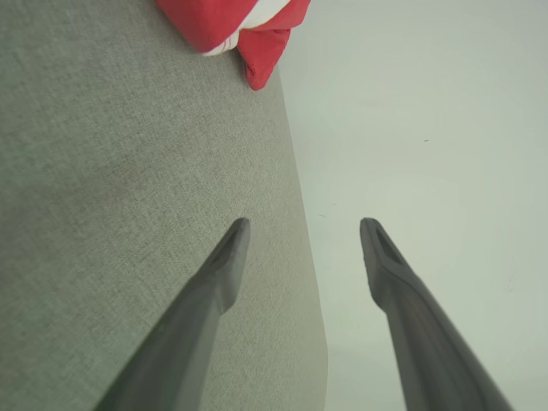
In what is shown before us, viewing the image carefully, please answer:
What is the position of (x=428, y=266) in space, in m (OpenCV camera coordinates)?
(0.400, 0.158, 0.691)

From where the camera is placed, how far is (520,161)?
49.8 centimetres

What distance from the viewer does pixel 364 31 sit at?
0.46 metres

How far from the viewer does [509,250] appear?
60.3cm

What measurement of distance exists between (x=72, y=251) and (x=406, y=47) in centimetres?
54.1

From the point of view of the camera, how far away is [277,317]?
11.87 inches

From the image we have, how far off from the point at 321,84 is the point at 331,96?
29 mm

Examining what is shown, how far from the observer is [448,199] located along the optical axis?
1.904 ft

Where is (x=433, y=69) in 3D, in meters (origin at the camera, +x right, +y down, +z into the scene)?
(0.281, -0.240, 0.459)

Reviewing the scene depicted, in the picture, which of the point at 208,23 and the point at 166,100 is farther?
the point at 166,100

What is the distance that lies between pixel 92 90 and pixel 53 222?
2.16 inches

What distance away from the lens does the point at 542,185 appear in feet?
1.66

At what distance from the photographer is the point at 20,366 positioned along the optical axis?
103mm

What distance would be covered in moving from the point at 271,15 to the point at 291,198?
0.23 metres

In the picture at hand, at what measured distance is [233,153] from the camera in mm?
215

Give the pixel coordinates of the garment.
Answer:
(245,28)

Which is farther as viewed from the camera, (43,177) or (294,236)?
(294,236)

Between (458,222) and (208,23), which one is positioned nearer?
(208,23)
